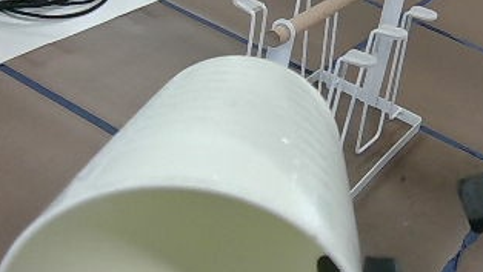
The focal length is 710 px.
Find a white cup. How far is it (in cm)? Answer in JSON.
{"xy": [174, 254], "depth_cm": 18.5}
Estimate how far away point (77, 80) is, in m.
0.73
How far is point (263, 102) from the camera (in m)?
0.18
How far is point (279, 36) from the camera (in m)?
0.53
